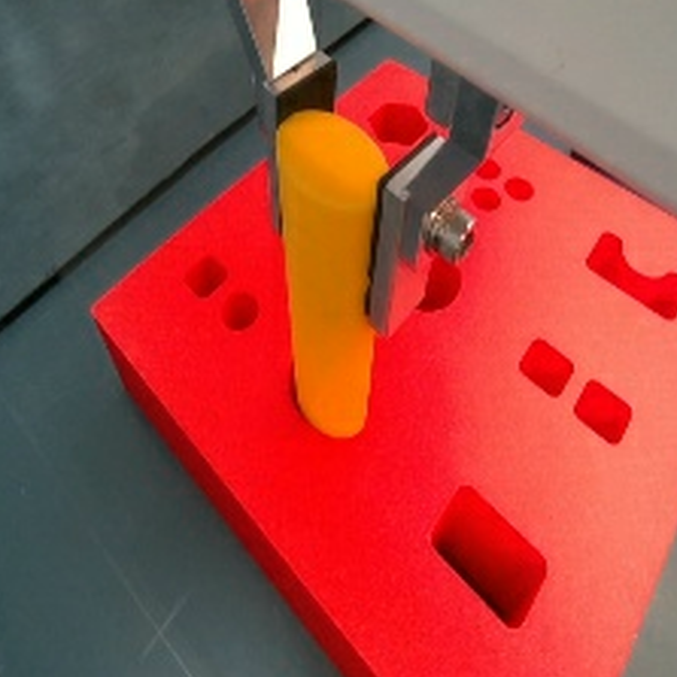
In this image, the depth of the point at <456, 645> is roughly 152mm.
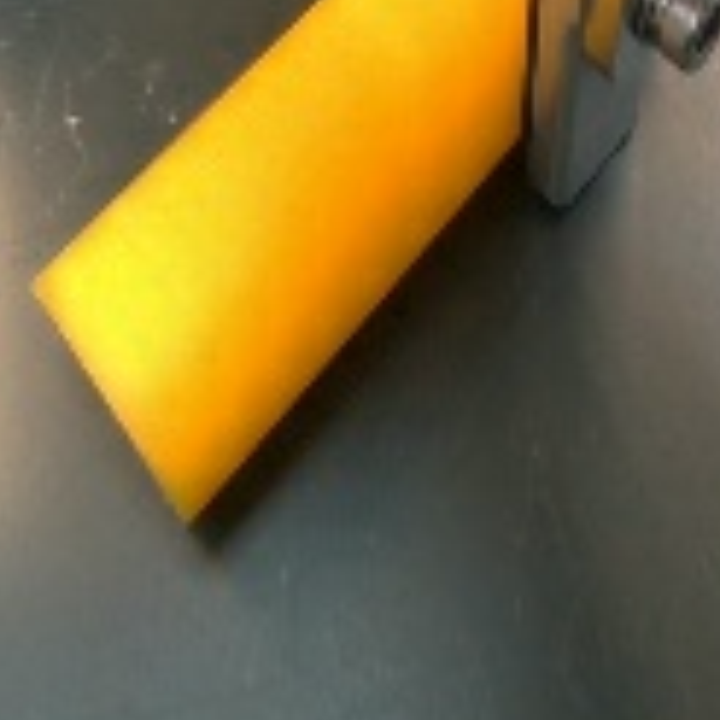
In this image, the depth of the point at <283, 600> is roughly 124mm.
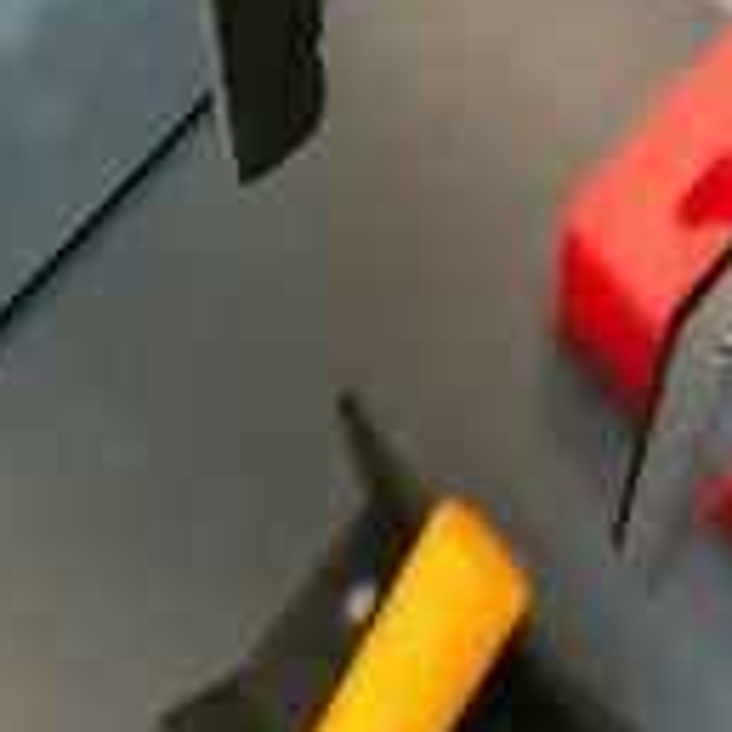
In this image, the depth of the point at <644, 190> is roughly 318mm.
